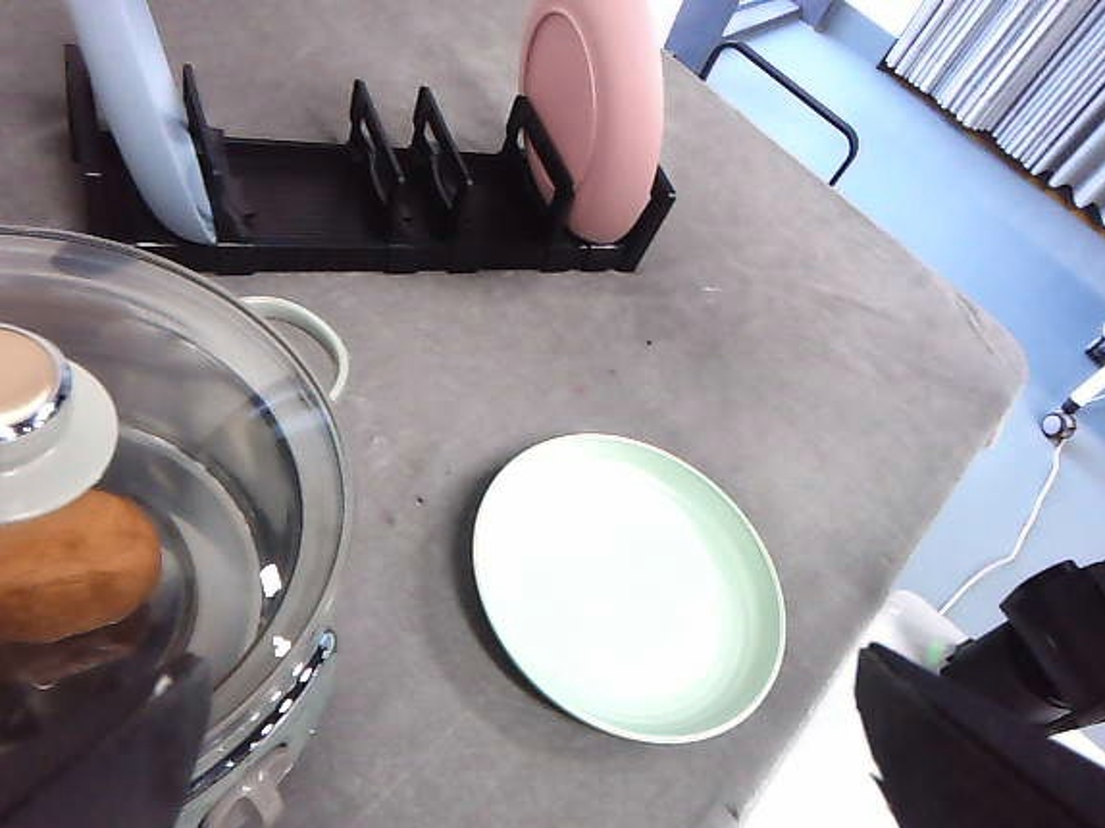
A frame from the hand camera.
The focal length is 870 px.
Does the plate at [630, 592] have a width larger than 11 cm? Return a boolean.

true

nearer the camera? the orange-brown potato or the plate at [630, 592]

the orange-brown potato

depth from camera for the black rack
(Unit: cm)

65.4 cm

